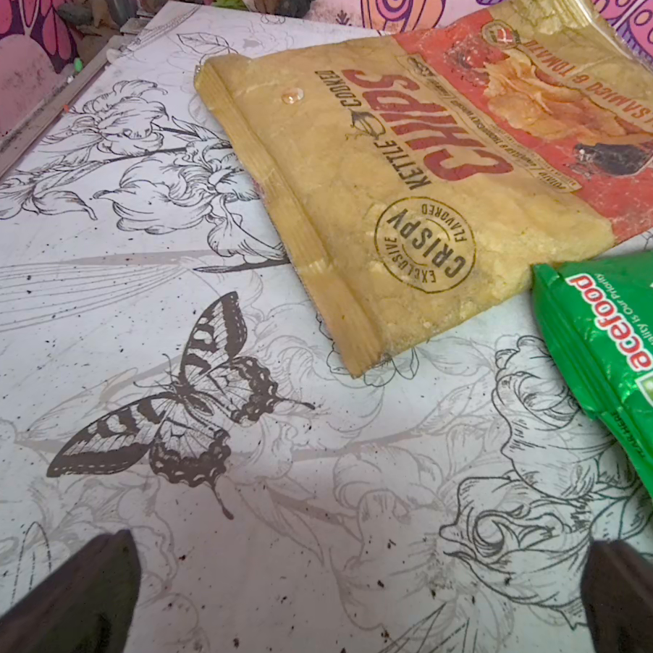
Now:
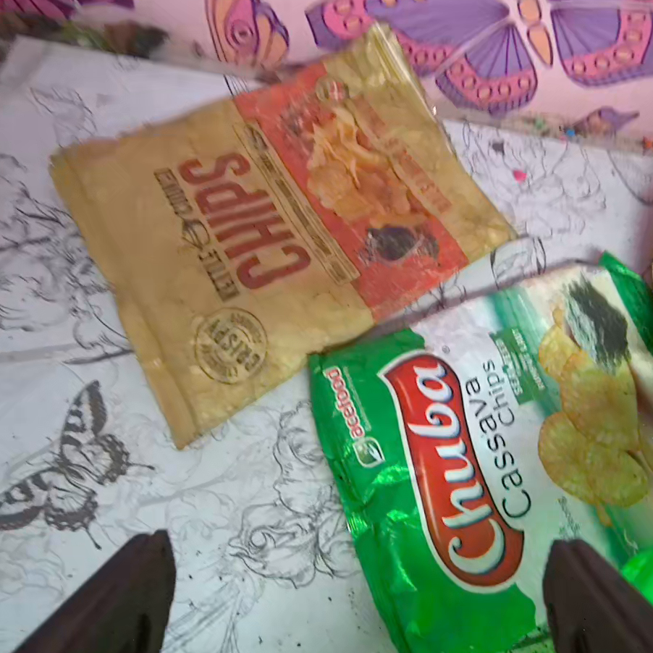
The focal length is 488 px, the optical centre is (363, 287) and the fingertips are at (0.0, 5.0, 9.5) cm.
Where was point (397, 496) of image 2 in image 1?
out of view
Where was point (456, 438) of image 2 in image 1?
out of view
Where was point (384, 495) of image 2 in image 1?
out of view
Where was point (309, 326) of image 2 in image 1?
[530, 228]
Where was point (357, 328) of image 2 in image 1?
[594, 243]
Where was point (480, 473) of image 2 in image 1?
out of view
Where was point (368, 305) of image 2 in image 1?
[604, 215]
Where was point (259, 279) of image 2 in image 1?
[455, 172]
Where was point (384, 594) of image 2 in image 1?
out of view
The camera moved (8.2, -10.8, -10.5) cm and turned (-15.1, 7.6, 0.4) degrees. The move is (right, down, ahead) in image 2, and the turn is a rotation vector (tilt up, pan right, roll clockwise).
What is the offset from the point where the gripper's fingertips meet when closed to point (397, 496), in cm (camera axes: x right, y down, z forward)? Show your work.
In image 1: out of view, so can't triangulate
Depth by eye ≈ 29.2 cm
Right of the camera ≈ 2.1 cm
Down from the camera ≈ 11.7 cm
From the fingertips = (right, down, depth) - fingertips = (2.1, 11.7, 29.2) - (0.0, 5.0, 9.5) = (2.1, 6.7, 19.7) cm
Between the fingers? no
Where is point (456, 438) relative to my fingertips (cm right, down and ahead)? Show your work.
In image 1: out of view, so can't triangulate
Depth by eye ≈ 31.1 cm
Right of the camera ≈ 5.9 cm
Down from the camera ≈ 9.0 cm
From the fingertips = (right, down, depth) - fingertips = (5.9, 9.0, 31.1) - (0.0, 5.0, 9.5) = (5.9, 4.0, 21.6) cm
Between the fingers? no
